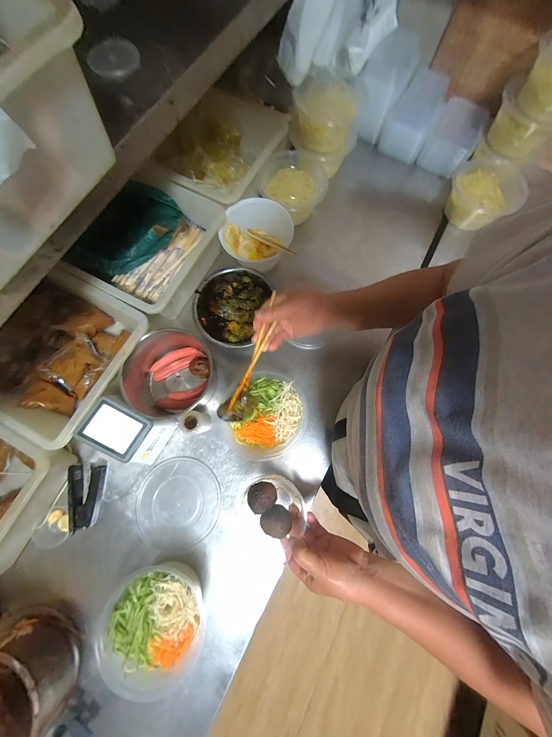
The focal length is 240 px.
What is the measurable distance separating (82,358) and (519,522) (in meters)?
0.658

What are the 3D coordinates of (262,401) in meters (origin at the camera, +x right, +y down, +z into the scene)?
(-0.027, 0.063, 0.459)

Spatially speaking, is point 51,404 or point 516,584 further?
point 51,404

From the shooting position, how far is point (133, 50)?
0.346 m

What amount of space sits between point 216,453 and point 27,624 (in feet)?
1.284

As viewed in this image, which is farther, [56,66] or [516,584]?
[56,66]

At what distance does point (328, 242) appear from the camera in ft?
2.087

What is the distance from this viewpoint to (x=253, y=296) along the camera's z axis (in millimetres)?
542

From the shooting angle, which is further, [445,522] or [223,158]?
[223,158]

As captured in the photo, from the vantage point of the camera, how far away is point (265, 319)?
354 millimetres

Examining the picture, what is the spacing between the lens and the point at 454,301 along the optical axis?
0.241 m

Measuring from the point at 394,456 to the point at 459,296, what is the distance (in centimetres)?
17.4

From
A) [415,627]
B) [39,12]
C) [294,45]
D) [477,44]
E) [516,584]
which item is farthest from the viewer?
[477,44]

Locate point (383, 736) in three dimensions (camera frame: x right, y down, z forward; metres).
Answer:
(0.545, 1.857, 1.212)

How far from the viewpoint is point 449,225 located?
64.7cm

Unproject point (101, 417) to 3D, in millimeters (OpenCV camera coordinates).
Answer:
(-425, 120, 585)

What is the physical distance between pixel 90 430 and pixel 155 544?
303 millimetres

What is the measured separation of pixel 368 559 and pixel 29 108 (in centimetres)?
59.7

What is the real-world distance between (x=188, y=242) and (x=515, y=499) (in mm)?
657

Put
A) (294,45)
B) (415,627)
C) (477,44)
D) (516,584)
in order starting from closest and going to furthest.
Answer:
(516,584)
(415,627)
(294,45)
(477,44)

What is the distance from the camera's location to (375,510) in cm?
26.4

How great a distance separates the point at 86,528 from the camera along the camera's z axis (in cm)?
45.3

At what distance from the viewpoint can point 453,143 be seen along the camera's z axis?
65.6cm
